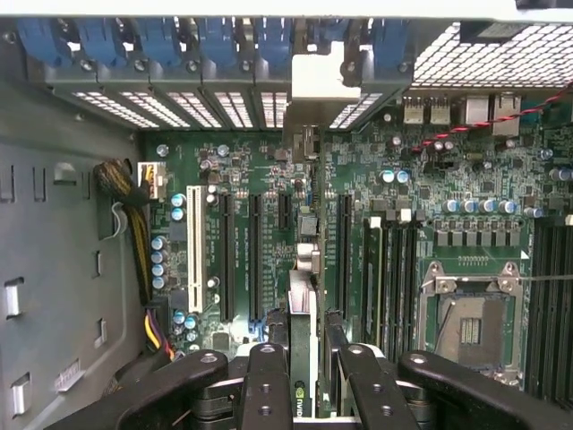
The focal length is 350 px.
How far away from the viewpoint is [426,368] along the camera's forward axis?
0.10 m

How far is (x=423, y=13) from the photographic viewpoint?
0.311 feet

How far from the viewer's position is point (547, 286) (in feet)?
0.83

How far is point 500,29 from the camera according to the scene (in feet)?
0.35

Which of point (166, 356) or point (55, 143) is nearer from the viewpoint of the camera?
point (55, 143)

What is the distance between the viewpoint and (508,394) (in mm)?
83

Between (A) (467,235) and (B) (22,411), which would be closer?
(B) (22,411)

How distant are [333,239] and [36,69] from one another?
0.609 ft

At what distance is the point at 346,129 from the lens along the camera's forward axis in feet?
0.78

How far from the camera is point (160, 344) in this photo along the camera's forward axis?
0.21m

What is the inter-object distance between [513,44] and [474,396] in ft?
0.46

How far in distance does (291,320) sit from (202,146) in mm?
152

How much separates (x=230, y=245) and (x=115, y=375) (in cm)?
10.2

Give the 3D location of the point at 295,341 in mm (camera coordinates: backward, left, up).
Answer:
(-133, -4, -46)

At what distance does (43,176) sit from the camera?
0.476 ft

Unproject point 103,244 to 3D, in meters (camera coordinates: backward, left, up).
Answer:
(-0.197, 0.102, -0.014)

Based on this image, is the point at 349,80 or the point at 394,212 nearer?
the point at 349,80

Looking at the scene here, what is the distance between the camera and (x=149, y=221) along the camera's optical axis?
0.24m

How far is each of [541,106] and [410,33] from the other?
162mm

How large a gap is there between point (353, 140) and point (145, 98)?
140mm

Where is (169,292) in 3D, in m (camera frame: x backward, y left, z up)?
(-0.248, 0.082, -0.052)

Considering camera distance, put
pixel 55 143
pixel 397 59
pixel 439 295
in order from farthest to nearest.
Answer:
pixel 439 295 → pixel 55 143 → pixel 397 59

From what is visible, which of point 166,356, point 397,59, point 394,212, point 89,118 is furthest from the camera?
point 394,212
